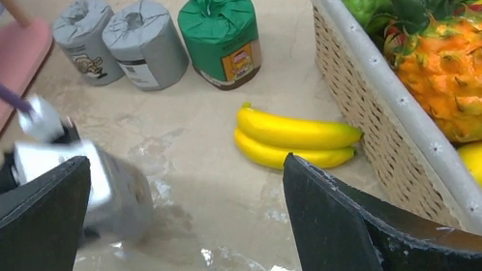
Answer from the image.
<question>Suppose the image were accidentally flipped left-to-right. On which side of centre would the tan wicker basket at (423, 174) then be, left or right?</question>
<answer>left</answer>
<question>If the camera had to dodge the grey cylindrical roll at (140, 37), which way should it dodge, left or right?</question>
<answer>right</answer>
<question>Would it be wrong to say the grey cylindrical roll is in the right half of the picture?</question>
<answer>yes</answer>
